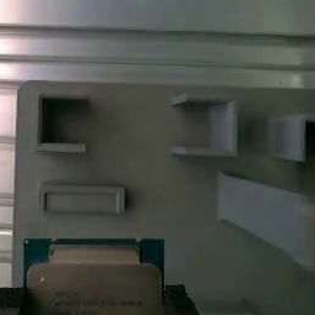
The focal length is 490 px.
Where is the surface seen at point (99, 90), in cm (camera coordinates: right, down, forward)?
(-4.0, -4.6, 33.9)

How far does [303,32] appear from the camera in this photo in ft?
1.215

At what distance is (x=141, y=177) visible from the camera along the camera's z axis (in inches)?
13.67

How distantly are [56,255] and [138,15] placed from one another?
0.761 feet

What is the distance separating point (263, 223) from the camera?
28.6 cm

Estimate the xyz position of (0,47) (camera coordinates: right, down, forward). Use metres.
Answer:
(-0.110, -0.078, 0.331)

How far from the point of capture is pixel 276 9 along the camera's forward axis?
366 millimetres

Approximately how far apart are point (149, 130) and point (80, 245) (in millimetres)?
187

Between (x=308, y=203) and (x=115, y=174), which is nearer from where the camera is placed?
(x=308, y=203)

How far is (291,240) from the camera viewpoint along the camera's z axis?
238 millimetres

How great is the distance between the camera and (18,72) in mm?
334

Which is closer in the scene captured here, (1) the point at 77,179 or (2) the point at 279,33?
(1) the point at 77,179

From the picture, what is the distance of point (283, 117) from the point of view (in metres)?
0.345

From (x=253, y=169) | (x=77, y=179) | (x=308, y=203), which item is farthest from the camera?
(x=253, y=169)

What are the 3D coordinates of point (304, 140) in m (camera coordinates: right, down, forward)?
(0.089, -0.011, 0.325)

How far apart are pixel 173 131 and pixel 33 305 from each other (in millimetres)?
214

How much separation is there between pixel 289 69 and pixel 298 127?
0.065 m

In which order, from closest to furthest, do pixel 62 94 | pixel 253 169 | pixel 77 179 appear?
pixel 62 94 < pixel 77 179 < pixel 253 169

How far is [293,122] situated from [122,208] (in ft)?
0.400

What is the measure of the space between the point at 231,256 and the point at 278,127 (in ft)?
0.310

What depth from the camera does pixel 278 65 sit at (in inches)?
14.51

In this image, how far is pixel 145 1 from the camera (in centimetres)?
34.8
